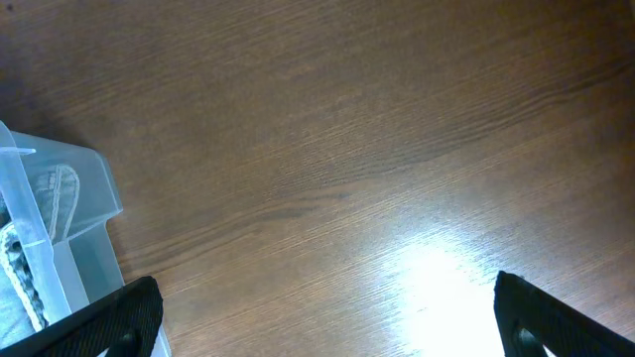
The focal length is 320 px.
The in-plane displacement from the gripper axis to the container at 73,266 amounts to 15.9 cm left and 6.9 cm down.
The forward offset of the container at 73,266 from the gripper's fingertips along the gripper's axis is 9.4 cm.
